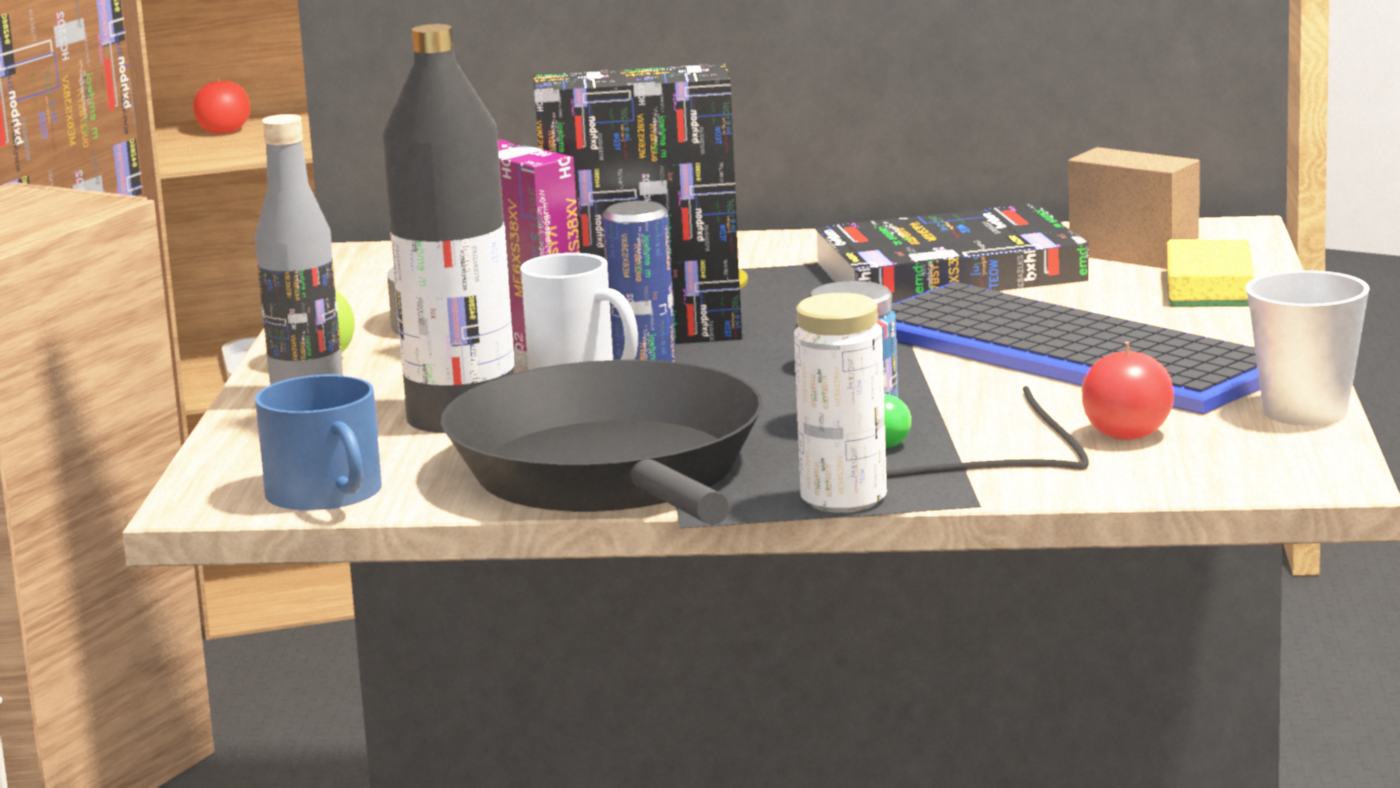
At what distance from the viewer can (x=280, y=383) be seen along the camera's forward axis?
2.239m

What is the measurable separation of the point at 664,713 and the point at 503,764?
0.585ft

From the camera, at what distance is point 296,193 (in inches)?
93.68

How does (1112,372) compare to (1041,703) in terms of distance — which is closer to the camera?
(1112,372)

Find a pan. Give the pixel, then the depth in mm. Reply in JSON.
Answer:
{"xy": [606, 430], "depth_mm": 2318}

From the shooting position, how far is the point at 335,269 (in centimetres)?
280.5

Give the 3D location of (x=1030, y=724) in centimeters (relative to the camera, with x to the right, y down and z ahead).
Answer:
(33.5, 33.5, 305.0)

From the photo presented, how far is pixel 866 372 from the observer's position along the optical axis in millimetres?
2103

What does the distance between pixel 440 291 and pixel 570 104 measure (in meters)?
0.240

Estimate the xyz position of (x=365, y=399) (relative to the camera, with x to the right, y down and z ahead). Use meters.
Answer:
(-0.244, 0.004, 2.194)

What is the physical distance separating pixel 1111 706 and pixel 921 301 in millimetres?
662

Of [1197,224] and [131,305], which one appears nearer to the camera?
[1197,224]

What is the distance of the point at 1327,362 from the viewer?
7.356 ft

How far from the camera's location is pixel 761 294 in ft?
8.722

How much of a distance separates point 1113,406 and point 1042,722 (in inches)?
34.97

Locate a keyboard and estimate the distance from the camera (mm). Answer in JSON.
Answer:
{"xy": [1071, 342], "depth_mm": 2429}

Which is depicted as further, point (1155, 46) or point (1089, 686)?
point (1089, 686)

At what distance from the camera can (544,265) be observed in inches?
95.37

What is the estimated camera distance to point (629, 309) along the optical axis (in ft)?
7.759
